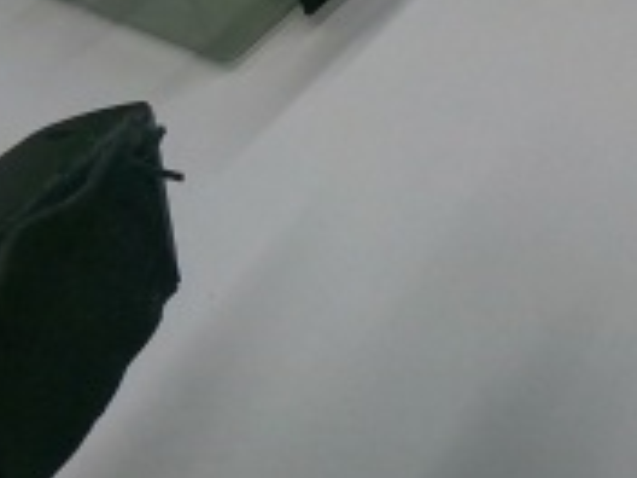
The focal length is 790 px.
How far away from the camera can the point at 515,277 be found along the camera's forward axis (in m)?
0.149

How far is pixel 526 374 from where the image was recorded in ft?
0.449

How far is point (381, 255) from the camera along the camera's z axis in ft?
0.528

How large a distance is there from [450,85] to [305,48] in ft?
0.140

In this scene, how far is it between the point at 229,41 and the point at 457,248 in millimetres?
86

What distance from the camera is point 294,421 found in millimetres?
144

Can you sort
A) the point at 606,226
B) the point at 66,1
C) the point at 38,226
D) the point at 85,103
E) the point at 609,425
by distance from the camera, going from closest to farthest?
the point at 38,226
the point at 609,425
the point at 606,226
the point at 85,103
the point at 66,1

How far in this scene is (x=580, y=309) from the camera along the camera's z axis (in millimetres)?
141

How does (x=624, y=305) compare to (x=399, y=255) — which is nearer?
(x=624, y=305)

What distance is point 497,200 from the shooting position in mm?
162

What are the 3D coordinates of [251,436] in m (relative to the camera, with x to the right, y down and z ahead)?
(-0.011, 0.034, 0.145)

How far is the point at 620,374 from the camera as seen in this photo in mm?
132

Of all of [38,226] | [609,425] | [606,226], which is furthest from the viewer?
[606,226]

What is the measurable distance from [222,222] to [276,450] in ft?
0.181

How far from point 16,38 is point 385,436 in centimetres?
16.8

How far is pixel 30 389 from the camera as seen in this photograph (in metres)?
0.075

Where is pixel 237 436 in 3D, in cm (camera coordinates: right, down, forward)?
(-1.3, 3.4, 14.5)

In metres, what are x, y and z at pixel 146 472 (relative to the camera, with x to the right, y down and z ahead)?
(-0.028, 0.039, 0.146)

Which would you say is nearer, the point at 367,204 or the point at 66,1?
the point at 367,204

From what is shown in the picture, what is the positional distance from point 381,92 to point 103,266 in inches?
4.67

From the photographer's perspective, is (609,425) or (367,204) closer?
(609,425)

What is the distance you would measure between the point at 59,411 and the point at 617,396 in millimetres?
90

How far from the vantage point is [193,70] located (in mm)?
213
